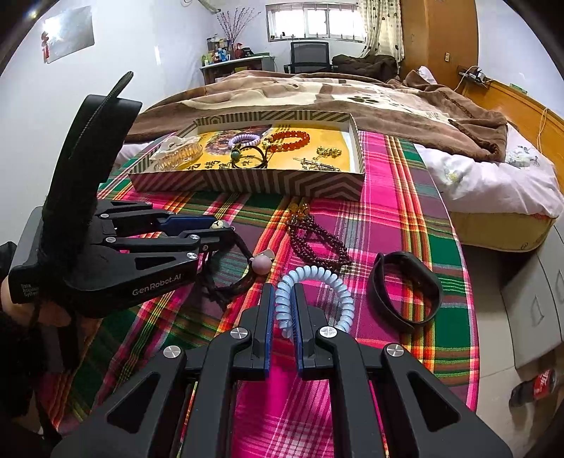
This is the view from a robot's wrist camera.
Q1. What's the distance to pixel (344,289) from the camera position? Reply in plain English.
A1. 5.3in.

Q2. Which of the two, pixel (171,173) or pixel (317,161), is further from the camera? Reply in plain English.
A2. It would be pixel (317,161).

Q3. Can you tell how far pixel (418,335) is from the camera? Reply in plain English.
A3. Its depth is about 4.8in.

